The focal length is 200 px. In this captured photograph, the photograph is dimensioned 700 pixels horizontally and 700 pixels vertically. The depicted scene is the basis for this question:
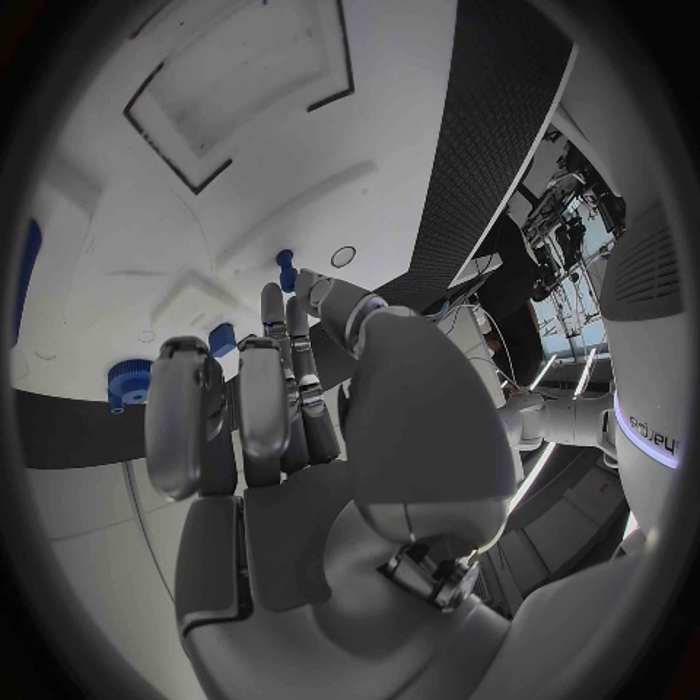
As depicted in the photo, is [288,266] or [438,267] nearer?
[288,266]

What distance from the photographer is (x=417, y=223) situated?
161 millimetres

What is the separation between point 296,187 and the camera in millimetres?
89

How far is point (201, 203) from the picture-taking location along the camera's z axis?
0.070 m

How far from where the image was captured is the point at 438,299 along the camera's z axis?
19.96 inches

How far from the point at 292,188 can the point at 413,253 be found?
169mm

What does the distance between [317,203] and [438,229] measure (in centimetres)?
16.0

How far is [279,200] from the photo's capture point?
0.299 ft

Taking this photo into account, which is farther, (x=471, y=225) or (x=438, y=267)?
(x=438, y=267)

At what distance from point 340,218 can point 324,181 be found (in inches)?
1.09

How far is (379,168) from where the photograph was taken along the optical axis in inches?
3.83

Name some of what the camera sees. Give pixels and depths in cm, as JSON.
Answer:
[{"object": "small blue peg", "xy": [286, 270], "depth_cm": 11.8}]

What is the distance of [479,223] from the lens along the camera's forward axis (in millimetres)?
219

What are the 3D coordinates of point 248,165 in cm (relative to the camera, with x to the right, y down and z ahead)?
(-4.2, -6.5, 6.7)

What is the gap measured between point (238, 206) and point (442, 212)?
0.186 meters

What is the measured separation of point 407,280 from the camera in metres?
0.284

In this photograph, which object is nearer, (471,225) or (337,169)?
(337,169)

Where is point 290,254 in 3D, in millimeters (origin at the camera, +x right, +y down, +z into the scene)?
(-35, -50, 122)
